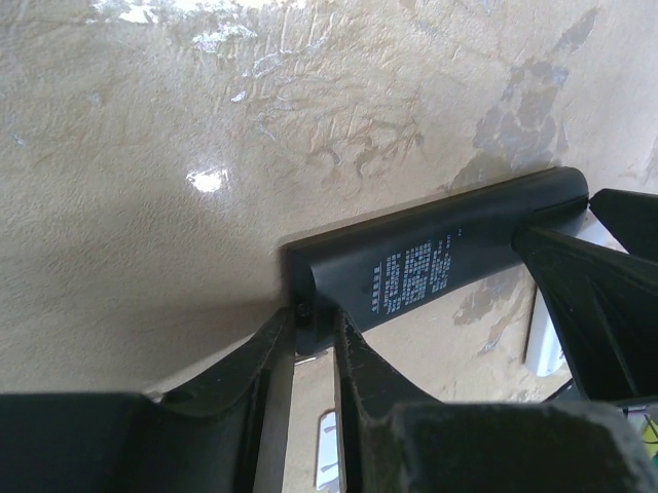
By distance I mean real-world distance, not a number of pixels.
From point (62,253) to point (180,332) it is 4.4 cm.
From point (524,155) to point (532,229) it is 4.4 cm.
From point (246,266) to point (325,19) it is 8.1 cm.
